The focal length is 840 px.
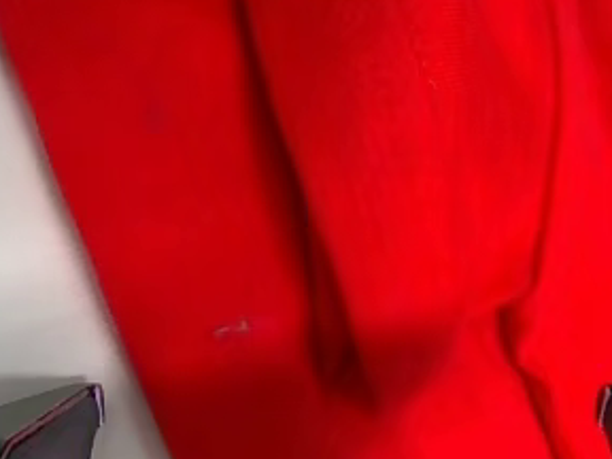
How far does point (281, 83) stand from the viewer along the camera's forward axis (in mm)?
114

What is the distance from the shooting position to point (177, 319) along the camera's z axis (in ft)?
0.350

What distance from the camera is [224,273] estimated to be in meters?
0.109

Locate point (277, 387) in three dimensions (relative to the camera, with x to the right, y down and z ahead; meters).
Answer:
(-0.004, 0.021, 0.111)

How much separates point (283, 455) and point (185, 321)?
0.023 m

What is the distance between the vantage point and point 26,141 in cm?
10.2

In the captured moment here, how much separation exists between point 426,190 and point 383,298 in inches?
0.67

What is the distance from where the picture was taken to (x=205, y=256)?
0.108 m

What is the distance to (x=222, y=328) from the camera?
0.108m

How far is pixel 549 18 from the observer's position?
15.7 centimetres

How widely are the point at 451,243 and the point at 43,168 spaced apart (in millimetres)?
60

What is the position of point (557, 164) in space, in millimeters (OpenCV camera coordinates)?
(45, -11, 152)

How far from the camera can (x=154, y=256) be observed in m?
0.106

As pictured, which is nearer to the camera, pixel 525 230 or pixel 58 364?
pixel 58 364

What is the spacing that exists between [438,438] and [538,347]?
0.030m

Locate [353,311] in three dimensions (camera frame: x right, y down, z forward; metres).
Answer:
(0.007, 0.012, 0.116)

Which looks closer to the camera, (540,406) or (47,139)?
(47,139)

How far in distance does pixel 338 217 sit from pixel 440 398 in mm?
35

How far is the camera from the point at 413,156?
4.73 inches

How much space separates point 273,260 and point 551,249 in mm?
62
